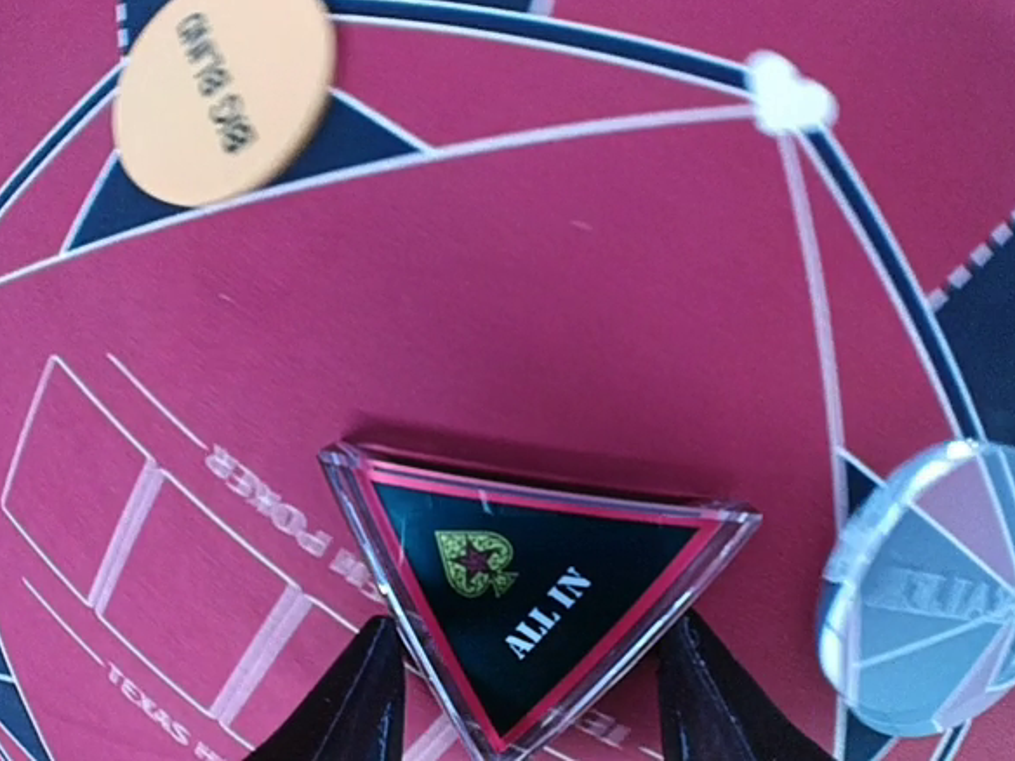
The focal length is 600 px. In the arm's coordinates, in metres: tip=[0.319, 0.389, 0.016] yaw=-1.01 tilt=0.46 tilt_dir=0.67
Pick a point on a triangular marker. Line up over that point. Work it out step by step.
Triangular marker: at (532, 596)
Spot straight below the gripper: (532, 643)
Offset right in the image: about 0.000 m
Offset up in the image: about 0.011 m
Image right, in the arm's axes = (cos(yaw), sin(yaw)) = (cos(-1.01), sin(-1.01)) = (0.532, -0.847)
Image up, in the arm's axes = (-sin(yaw), cos(yaw)) = (0.847, 0.532)
Move = offset right * image right + offset up * image up = 0.000 * (0.532, -0.847) + 0.011 * (0.847, 0.532) = (0.009, 0.006) m
Target = tip + move = (0.319, 0.389) + (0.009, 0.006) = (0.328, 0.395) m
Distance to move = sqrt(0.009^2 + 0.006^2) = 0.011 m
Lined up already (within 0.02 m)? 0.011 < 0.02, so yes
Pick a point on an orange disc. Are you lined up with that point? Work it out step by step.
Orange disc: at (225, 84)
Spot straight below the gripper: (532, 643)
Offset right in the image: about -0.055 m
Offset up in the image: about 0.100 m
Image right, in the arm's axes = (cos(yaw), sin(yaw)) = (cos(-1.01), sin(-1.01)) = (0.532, -0.847)
Image up, in the arm's axes = (-sin(yaw), cos(yaw)) = (0.847, 0.532)
Move = offset right * image right + offset up * image up = -0.055 * (0.532, -0.847) + 0.100 * (0.847, 0.532) = (0.055, 0.100) m
Target = tip + move = (0.319, 0.389) + (0.055, 0.100) = (0.374, 0.489) m
Distance to move = sqrt(0.055^2 + 0.100^2) = 0.114 m
Lined up (within 0.02 m)? 0.114 >= 0.02, so no
